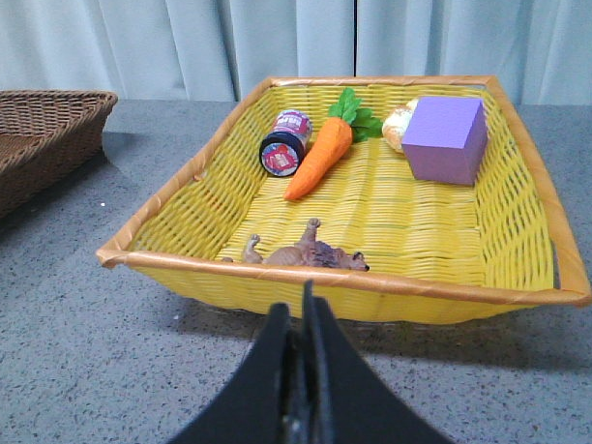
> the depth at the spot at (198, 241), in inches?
15.5 inches
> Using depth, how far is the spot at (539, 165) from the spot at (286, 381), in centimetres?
35.3 centimetres
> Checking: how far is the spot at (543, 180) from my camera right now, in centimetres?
35.6 centimetres
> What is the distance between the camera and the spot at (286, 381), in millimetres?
84 millimetres
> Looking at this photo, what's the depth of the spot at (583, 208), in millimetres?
452 millimetres
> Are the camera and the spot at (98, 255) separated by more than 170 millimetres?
yes
